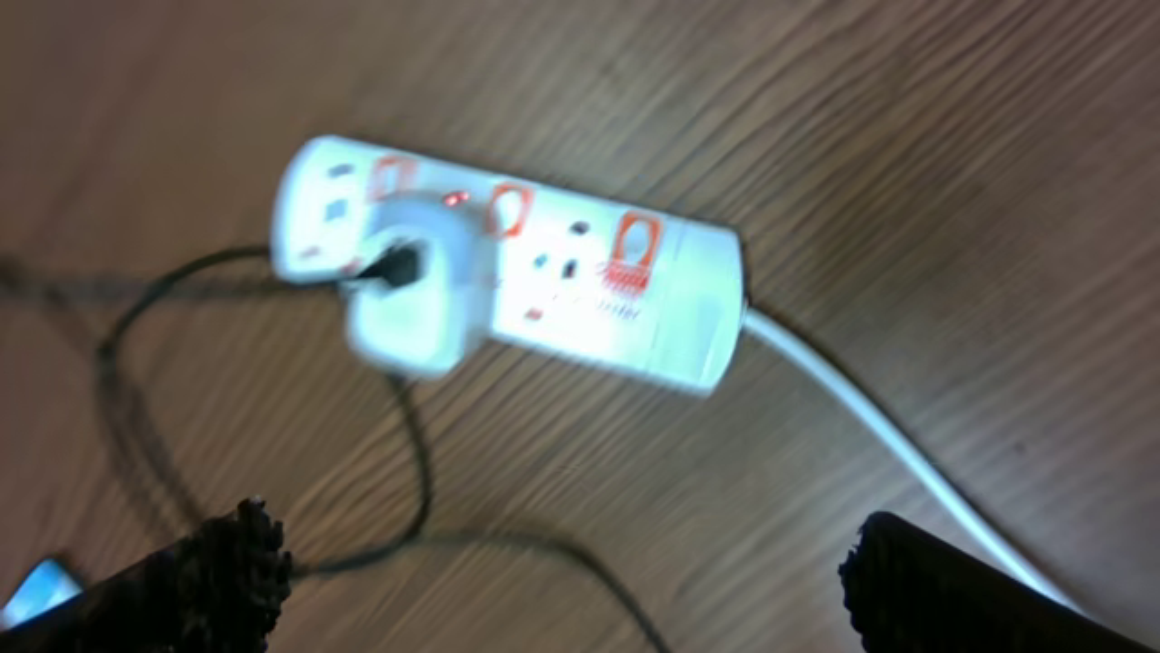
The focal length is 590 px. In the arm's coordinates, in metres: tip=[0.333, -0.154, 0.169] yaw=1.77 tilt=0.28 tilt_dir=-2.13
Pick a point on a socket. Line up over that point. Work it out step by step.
Socket: pixel (617, 272)
Going straight down, the gripper lands at: (653, 326)
Offset right in the picture: about -0.015 m
Offset up in the picture: about 0.021 m
Picture right, in the arm's axes = (cos(yaw), sin(yaw)) = (cos(1.77), sin(1.77)) = (-0.198, 0.980)
Picture up, in the arm's axes = (-sin(yaw), cos(yaw)) = (-0.980, -0.198)
Move = offset right * picture right + offset up * picture up = -0.015 * (-0.198, 0.980) + 0.021 * (-0.980, -0.198) = (-0.018, -0.019) m
Target = tip + move = (0.333, -0.154) + (-0.018, -0.019) = (0.315, -0.173) m
Distance to move = sqrt((-0.018)^2 + (-0.019)^2) = 0.026 m
Lined up before the move (within 0.02 m)? 0.026 >= 0.02, so no
